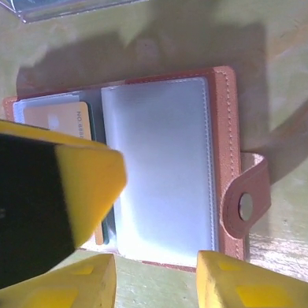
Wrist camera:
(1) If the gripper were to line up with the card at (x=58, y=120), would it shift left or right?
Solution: Left
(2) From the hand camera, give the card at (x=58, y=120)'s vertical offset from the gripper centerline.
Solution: 10 mm up
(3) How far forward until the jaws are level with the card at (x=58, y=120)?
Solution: 102 mm
